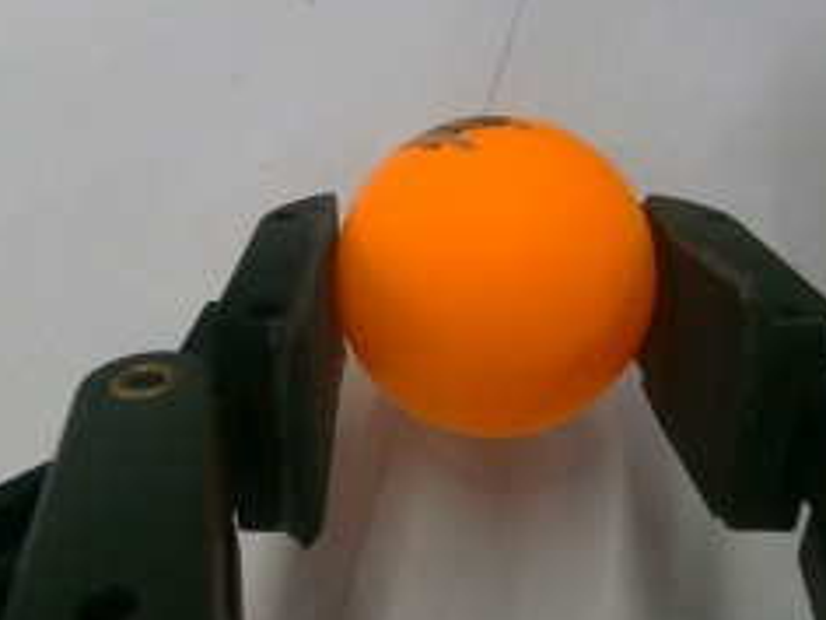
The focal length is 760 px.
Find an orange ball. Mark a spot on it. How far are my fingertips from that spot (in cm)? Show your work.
Where the fingertips would meet: pixel (473, 293), depth ≈ 10.8 cm
Orange ball: pixel (495, 243), depth ≈ 7.5 cm
Ahead = object depth - fingertip depth = 7.5 - 10.8 = -3.3 cm
Right of the fingertips ≈ 0.1 cm
Down from the fingertips ≈ -0.4 cm
Distance = √(ahead² + right² + down²) = √((-3.3)² + 0.1² + (-0.4)²) = 3.3 cm
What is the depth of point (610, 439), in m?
0.127
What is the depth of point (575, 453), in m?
0.125
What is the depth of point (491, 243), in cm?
7.5
